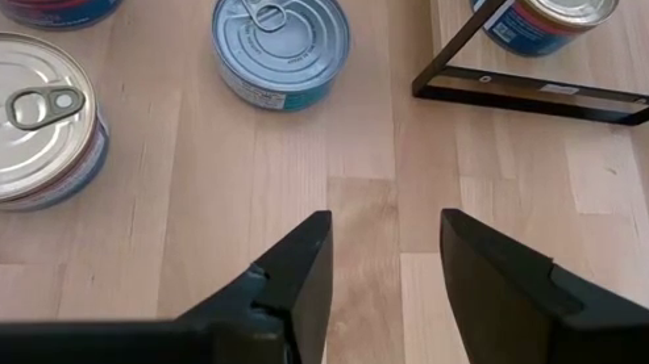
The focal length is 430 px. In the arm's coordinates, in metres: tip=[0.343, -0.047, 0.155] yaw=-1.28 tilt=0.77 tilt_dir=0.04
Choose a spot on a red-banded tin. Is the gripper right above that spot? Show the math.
Red-banded tin: pixel (15, 124)
Where the gripper would land: (300, 285)
Offset right in the picture ≈ -0.146 m
Offset up in the picture ≈ 0.066 m
Picture right, in the arm's axes = (cos(yaw), sin(yaw)) = (cos(-1.28), sin(-1.28)) = (0.287, -0.958)
Picture up, in the arm's axes = (-sin(yaw), cos(yaw)) = (0.958, 0.287)
Move = offset right × picture right + offset up × picture up = -0.146 × (0.287, -0.958) + 0.066 × (0.958, 0.287) = (0.021, 0.159) m
Goal = tip + move = (0.343, -0.047) + (0.021, 0.159) = (0.364, 0.112) m
Distance to move = √(0.021² + 0.159²) = 0.160 m
Lined up (within 0.02 m)? 0.160 ≥ 0.02, so no
